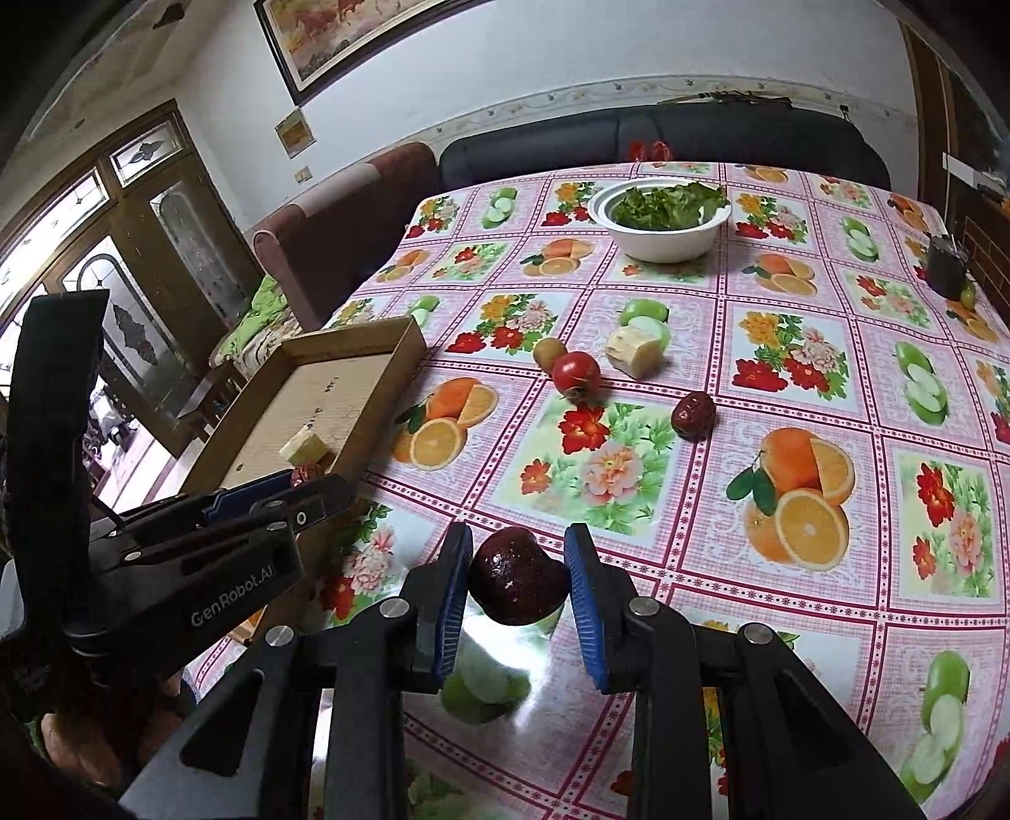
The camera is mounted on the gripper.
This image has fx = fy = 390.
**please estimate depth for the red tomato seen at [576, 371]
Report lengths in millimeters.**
The red tomato seen at [576, 371] sits about 246 mm away.

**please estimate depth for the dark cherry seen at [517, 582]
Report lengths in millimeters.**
The dark cherry seen at [517, 582] sits about 104 mm away.

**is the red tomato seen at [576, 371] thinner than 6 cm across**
yes

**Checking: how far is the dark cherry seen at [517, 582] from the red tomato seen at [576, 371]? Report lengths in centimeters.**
Approximately 16.8 cm.

